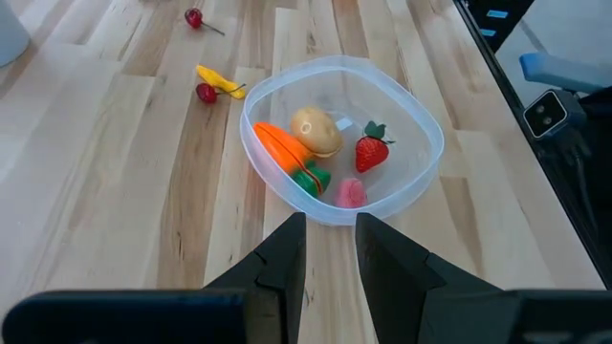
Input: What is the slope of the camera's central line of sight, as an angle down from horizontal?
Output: Around 56°.
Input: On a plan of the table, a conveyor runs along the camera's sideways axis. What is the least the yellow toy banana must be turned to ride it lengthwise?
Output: Around 25°.
